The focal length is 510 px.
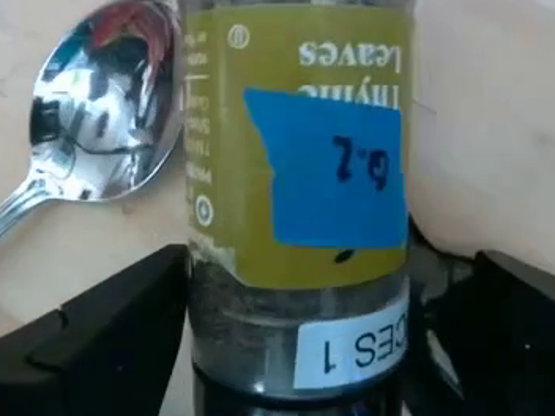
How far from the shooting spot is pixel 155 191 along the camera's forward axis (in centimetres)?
13.5

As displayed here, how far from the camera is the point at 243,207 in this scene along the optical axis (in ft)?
0.272

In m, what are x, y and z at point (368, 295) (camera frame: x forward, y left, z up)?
(0.088, -0.015, -0.015)

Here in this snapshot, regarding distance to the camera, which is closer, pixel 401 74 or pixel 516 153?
pixel 401 74

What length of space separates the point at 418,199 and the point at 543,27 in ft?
0.160

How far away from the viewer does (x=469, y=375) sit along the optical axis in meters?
0.124

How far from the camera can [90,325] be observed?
7.0 cm

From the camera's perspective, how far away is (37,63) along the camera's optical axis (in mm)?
135

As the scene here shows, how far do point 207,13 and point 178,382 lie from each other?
0.102 metres

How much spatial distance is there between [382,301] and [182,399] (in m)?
0.079

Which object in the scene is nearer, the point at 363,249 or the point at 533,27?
the point at 363,249

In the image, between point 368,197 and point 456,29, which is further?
point 456,29

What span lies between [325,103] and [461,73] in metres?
0.056

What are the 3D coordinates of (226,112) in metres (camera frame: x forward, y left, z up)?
(0.081, 0.008, 0.015)

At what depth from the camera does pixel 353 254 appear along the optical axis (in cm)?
8.5

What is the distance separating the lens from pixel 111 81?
0.110 m

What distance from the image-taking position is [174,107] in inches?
4.46
